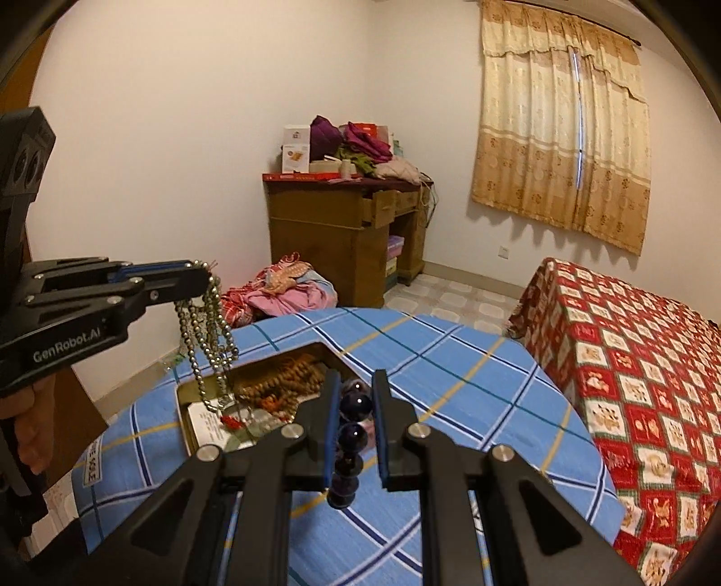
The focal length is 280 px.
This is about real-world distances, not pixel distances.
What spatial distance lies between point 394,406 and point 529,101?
2288 mm

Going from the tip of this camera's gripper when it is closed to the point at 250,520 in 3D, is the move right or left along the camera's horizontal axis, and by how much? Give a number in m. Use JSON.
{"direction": "left", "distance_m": 0.023}

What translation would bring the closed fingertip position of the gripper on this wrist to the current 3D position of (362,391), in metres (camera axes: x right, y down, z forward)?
(0.003, 0.000, -0.012)

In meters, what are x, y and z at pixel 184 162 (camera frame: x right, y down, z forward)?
(-0.703, -0.607, 0.882)

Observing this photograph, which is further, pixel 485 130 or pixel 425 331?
pixel 485 130

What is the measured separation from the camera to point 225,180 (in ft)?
3.630

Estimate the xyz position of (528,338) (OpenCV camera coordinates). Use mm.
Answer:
(765, 134, 1017)

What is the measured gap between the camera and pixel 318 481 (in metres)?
0.066

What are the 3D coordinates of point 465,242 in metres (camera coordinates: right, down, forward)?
(0.920, -0.526, 2.066)

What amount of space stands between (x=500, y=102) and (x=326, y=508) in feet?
7.625

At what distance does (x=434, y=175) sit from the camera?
1.945 meters

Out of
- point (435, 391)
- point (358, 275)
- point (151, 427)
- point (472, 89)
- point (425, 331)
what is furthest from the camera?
point (472, 89)

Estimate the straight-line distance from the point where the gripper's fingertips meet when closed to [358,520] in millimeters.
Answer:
162

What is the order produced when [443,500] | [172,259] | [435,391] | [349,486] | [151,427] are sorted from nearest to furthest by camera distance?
[443,500] → [349,486] → [151,427] → [435,391] → [172,259]

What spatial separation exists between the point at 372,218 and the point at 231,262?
73.8cm

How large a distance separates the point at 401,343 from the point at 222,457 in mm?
377

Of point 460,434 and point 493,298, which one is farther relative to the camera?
point 493,298

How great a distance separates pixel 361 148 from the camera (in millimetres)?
1392

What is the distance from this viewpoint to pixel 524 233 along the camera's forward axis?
5.795 ft

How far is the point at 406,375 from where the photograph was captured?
14.25 inches

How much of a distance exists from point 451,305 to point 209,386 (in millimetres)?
1814

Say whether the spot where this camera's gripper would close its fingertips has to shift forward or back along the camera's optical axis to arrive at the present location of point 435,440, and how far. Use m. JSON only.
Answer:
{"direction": "back", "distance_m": 0.057}

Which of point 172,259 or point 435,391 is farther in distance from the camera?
point 172,259

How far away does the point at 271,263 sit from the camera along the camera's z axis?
155.8 cm

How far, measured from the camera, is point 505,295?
2.038m

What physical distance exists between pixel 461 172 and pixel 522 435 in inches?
81.75

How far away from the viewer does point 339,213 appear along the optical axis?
1.217 m
